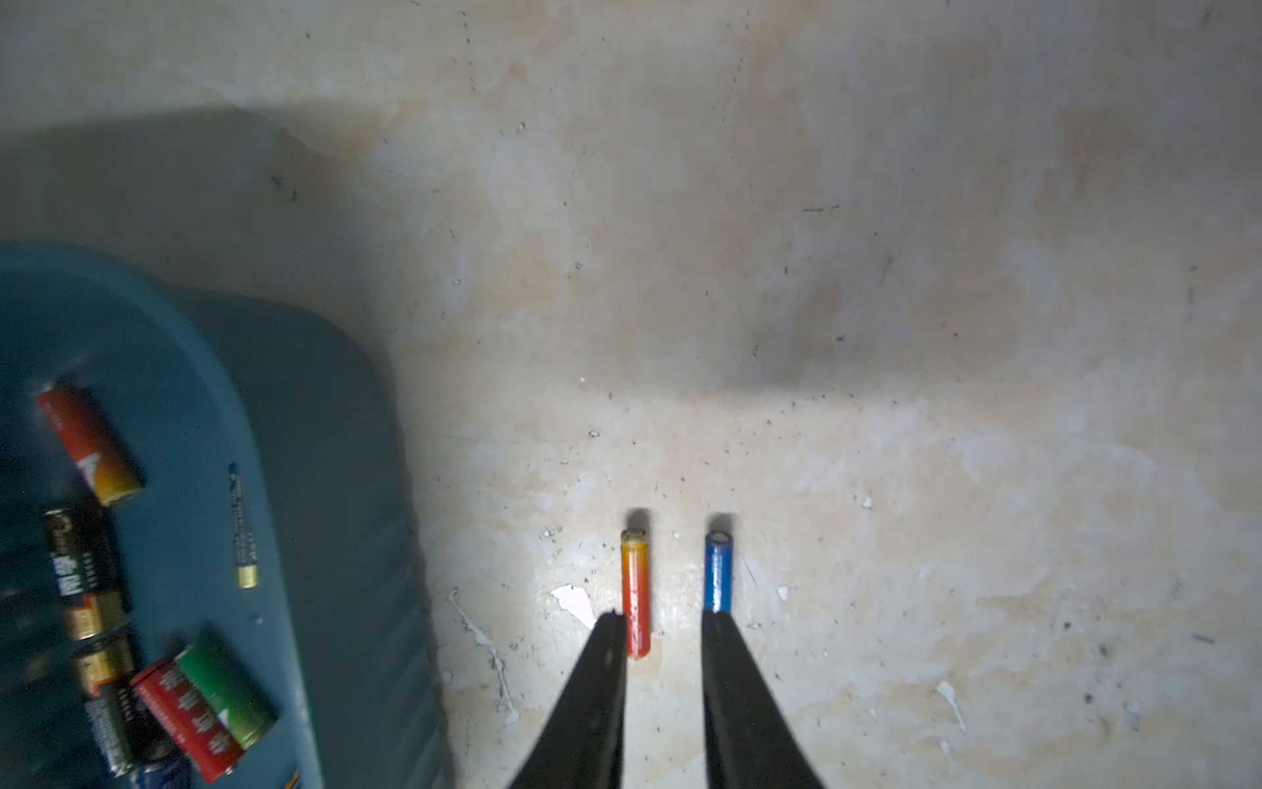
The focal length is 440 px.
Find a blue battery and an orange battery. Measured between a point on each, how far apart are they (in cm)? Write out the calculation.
Blue battery: pixel (716, 540), depth ≈ 15.5 cm
Orange battery: pixel (633, 538), depth ≈ 15.5 cm
Offset across the image ≈ 2.9 cm
Depth offset = 15.5 − 15.5 = 0.0 cm
Total distance = √(offset across the image² + depth offset²) = √(2.9² + 0.0²) = 2.9 cm
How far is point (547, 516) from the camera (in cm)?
16.5
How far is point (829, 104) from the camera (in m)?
0.145
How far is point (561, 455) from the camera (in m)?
0.162
